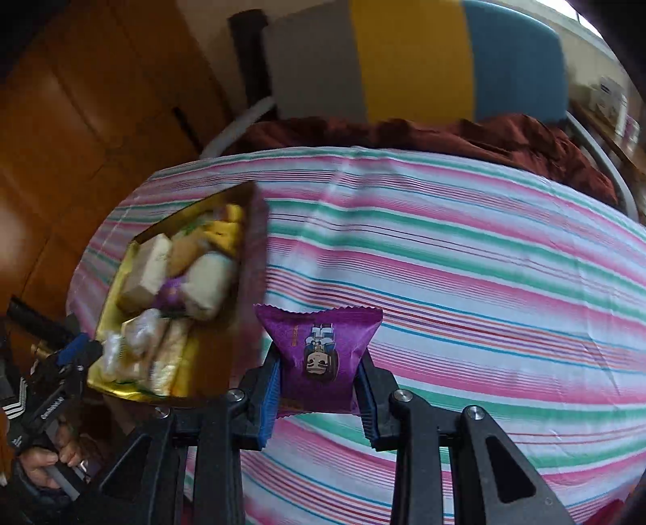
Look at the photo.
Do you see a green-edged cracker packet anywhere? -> no
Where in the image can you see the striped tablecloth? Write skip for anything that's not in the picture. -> <463, 258>
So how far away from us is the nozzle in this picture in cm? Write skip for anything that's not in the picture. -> skip
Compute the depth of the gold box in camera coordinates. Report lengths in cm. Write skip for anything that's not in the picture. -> ~31.2 centimetres
